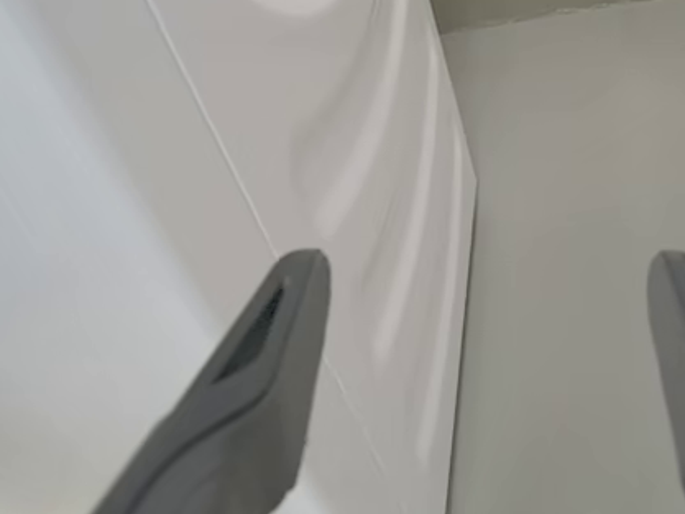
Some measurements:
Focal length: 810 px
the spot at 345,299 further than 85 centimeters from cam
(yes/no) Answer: no
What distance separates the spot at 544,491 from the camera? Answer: 56.4 centimeters
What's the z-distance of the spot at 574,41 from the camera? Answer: 99.8 centimeters
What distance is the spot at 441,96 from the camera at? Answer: 70.5 centimeters
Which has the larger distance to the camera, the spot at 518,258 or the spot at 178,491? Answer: the spot at 518,258
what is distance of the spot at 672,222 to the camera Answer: 71.1 centimeters
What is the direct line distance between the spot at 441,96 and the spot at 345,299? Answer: 34.5 centimeters
